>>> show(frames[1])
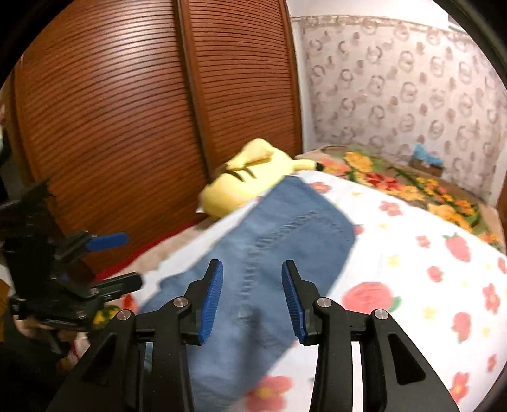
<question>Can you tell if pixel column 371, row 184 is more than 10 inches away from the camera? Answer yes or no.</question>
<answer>Yes.</answer>
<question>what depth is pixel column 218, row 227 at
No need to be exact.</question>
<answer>16 inches.</answer>
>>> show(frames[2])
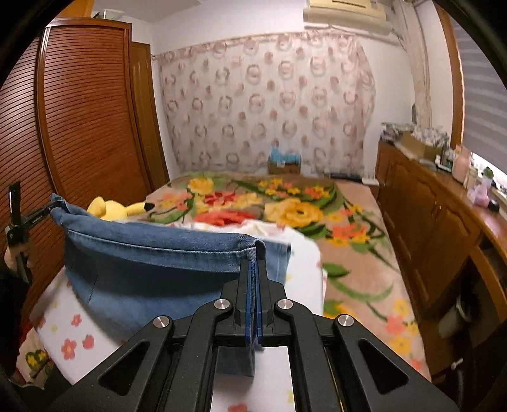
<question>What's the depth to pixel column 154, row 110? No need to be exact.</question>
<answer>69 inches.</answer>
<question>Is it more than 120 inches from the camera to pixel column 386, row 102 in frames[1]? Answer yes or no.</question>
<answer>No.</answer>
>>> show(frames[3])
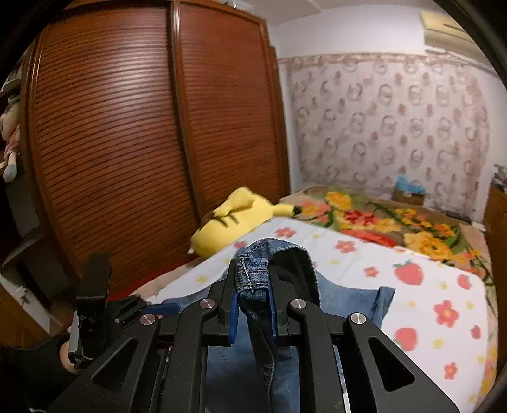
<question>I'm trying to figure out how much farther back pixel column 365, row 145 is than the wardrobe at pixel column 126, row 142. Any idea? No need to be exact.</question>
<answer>41 inches.</answer>
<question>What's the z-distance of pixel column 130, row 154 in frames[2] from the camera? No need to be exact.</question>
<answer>45 inches.</answer>
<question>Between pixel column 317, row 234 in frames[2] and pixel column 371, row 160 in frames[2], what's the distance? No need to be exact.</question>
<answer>58 inches.</answer>
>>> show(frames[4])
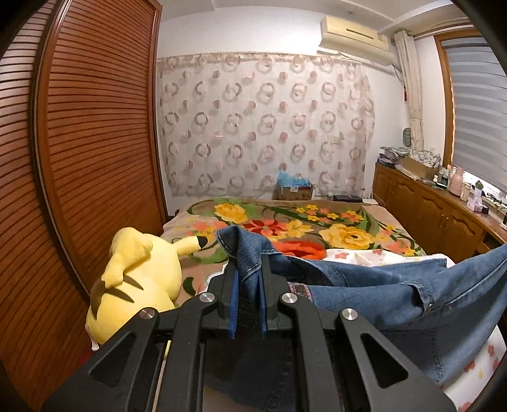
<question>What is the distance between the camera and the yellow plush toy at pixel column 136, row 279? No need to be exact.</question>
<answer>16 inches.</answer>
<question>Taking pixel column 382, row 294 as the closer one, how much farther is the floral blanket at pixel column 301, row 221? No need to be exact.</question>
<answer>37 inches.</answer>
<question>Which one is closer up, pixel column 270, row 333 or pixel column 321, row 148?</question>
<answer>Pixel column 270, row 333.</answer>
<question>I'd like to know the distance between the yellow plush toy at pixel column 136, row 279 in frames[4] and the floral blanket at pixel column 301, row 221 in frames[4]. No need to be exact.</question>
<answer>35 inches.</answer>
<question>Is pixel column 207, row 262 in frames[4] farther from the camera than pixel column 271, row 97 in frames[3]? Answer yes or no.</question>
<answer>No.</answer>
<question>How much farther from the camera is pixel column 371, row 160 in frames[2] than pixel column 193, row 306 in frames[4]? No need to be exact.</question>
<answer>66 inches.</answer>
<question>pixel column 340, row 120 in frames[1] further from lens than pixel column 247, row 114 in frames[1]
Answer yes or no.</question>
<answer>Yes.</answer>
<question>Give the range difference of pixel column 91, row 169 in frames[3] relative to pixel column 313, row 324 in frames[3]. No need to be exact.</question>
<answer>20 inches.</answer>
